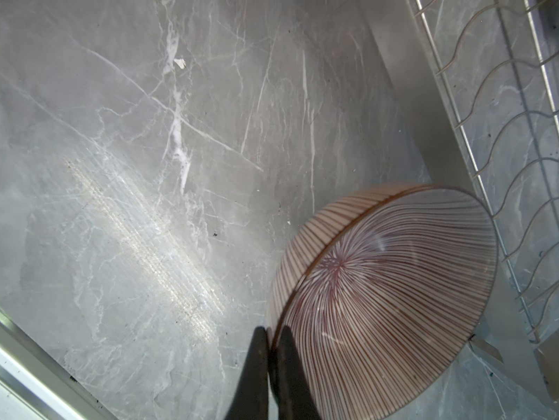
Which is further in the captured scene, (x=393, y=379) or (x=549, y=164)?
(x=549, y=164)

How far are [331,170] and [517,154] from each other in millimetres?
200

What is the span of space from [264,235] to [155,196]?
0.088 m

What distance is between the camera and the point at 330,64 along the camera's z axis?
18.5cm

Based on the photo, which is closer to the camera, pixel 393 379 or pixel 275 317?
pixel 275 317

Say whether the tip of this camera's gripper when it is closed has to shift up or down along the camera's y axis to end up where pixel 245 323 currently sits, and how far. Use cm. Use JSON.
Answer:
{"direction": "down", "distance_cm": 4.2}

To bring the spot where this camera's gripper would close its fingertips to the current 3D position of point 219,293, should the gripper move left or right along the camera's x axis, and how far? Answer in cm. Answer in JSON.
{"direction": "left", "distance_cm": 4.8}

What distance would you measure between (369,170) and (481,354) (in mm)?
228

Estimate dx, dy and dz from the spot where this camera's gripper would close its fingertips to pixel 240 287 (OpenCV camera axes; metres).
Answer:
(-0.031, 0.011, 0.102)

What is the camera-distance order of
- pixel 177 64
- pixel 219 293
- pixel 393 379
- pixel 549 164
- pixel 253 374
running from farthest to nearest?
pixel 549 164, pixel 219 293, pixel 177 64, pixel 393 379, pixel 253 374

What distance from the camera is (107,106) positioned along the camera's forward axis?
0.514 feet

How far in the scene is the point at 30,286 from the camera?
164mm

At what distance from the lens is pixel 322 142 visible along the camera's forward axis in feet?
0.635

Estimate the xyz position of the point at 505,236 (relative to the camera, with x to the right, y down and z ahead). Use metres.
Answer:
(0.237, 0.026, 0.253)

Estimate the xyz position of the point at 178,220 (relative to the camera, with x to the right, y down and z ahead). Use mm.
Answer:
(-78, 7, 179)

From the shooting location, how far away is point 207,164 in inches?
6.96

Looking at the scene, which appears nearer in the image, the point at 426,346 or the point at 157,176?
the point at 426,346

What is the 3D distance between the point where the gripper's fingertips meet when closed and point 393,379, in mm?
82

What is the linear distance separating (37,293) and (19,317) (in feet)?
0.067

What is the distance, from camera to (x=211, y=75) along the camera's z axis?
16.8 centimetres

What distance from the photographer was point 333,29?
18.1cm

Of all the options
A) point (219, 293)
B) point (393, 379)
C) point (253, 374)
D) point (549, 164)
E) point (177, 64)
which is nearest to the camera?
point (253, 374)

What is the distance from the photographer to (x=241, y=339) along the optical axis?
0.205 metres

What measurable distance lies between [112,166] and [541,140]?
0.394 metres

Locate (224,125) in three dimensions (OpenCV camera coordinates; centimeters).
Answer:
(-4.2, -5.9, 17.5)

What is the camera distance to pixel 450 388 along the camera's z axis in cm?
26.9

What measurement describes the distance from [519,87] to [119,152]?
1.167ft
